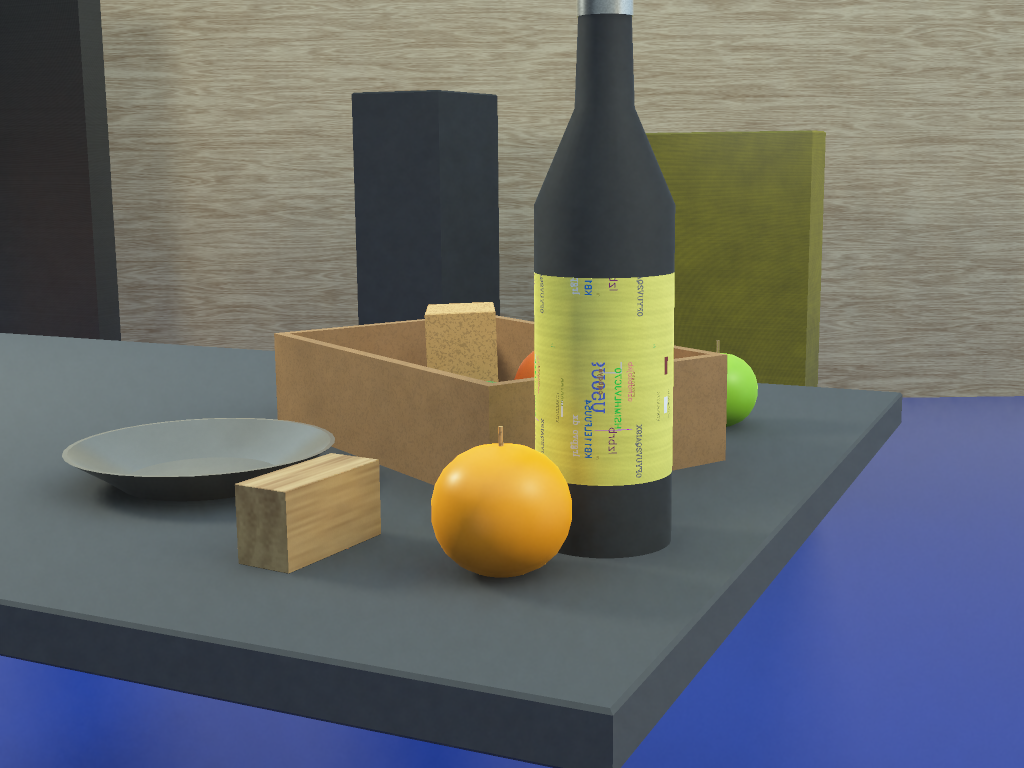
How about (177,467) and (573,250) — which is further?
(177,467)

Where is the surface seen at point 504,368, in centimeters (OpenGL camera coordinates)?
(-0.6, 1.3, -111.5)

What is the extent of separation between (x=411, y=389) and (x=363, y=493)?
150mm

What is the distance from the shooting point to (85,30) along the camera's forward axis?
3.346 m

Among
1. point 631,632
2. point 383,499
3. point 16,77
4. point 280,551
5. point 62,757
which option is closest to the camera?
point 631,632

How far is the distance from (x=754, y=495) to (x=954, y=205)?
3849 millimetres

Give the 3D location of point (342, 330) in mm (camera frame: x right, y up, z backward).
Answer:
(-137, 43, -1058)

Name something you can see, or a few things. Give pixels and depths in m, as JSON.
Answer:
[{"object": "box", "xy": [462, 339], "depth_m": 0.920}, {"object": "block", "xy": [307, 512], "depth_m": 0.689}]

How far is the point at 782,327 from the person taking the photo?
305.3 cm

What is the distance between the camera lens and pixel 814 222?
303.1 centimetres

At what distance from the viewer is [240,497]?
0.688m

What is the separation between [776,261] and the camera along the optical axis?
119.44 inches

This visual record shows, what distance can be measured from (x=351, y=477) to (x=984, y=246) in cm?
407.9

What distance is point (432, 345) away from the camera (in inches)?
36.22

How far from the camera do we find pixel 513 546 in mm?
641

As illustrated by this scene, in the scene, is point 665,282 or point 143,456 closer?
point 665,282

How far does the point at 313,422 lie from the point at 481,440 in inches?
9.04

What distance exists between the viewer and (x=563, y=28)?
424.7cm
